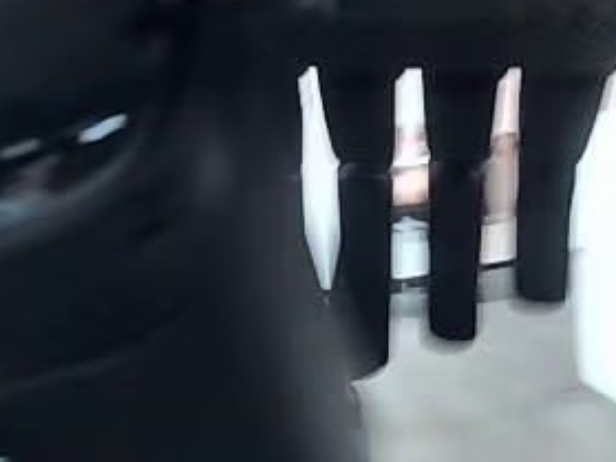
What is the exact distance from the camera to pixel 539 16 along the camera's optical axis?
0.164 feet

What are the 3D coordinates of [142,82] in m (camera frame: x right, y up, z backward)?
(-0.012, 0.011, -0.053)

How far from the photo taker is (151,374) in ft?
0.198

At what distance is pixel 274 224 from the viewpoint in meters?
0.057

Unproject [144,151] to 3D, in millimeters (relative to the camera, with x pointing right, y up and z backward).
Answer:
(-12, 6, -54)

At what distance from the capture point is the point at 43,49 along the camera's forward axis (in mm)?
52

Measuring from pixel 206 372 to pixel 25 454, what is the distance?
18 mm

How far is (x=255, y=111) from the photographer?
0.053 metres

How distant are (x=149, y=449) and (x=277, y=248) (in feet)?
0.071

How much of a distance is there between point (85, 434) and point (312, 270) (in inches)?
0.93

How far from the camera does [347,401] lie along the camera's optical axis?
2.64 inches

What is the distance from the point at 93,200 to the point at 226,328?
15 millimetres

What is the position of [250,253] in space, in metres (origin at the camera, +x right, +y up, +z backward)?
(-0.005, -0.002, -0.057)

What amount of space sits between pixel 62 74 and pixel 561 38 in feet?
0.131

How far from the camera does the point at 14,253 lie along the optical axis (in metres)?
0.056

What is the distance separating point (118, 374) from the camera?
60 millimetres

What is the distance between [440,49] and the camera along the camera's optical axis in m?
0.057
